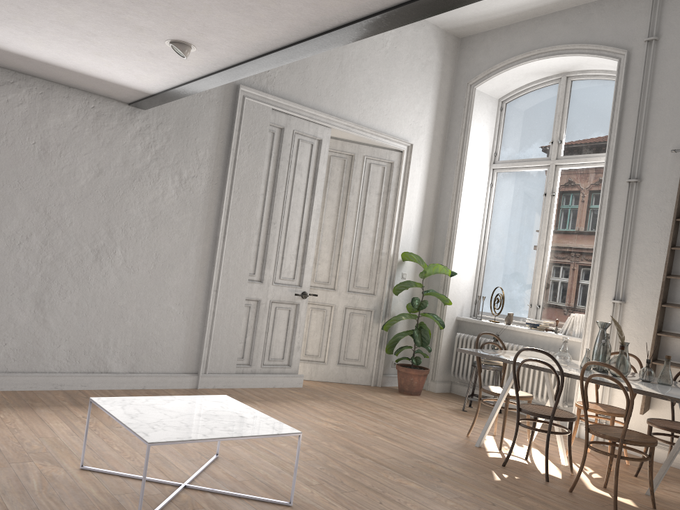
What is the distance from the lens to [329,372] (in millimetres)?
7164

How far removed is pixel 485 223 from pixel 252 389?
3.61 metres

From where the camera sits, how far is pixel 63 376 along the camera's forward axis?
5.09m

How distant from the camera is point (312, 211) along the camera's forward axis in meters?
6.63

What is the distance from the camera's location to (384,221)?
7.35m

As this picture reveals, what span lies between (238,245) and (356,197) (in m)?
1.76

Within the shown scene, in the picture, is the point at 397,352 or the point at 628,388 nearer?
the point at 628,388

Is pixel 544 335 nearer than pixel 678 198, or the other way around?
pixel 678 198

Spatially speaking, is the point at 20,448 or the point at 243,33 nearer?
the point at 243,33

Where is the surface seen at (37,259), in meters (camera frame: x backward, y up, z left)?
(-4.95, -0.04, 2.42)

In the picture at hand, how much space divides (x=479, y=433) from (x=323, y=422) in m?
1.46

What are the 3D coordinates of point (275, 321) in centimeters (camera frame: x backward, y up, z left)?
(-645, -70, 67)

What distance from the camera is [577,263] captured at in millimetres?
6797

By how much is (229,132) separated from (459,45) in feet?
11.6

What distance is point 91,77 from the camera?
4648 mm

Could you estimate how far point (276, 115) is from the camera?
6.28 meters

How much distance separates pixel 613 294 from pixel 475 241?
6.98 feet

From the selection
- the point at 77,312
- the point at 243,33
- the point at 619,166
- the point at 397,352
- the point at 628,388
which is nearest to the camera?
the point at 243,33

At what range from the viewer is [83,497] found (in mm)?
3011

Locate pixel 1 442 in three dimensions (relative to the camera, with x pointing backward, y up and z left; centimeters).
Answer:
(-364, -111, 200)

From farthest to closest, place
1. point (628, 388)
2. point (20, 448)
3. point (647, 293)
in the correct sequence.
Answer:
point (647, 293) → point (628, 388) → point (20, 448)

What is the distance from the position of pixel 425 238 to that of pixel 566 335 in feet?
6.87

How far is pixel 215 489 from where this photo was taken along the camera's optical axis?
131 inches
